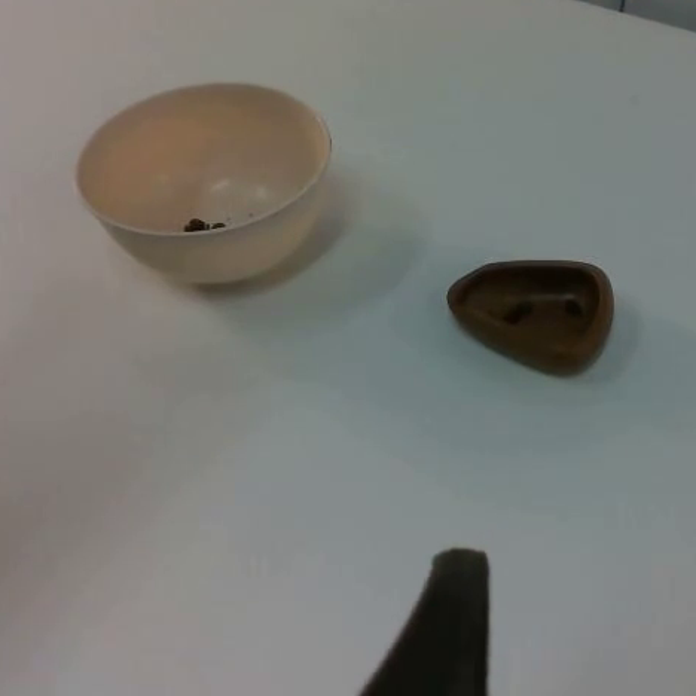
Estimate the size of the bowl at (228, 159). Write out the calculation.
True size ≈ 14.1 cm
Opposite edges: (80, 160), (320, 200)
Apparent size = sqrt((320 - 80)^2 + (200 - 160)^2) = 243 px
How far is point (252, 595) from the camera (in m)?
0.42
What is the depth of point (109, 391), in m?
0.51
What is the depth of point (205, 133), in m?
0.59
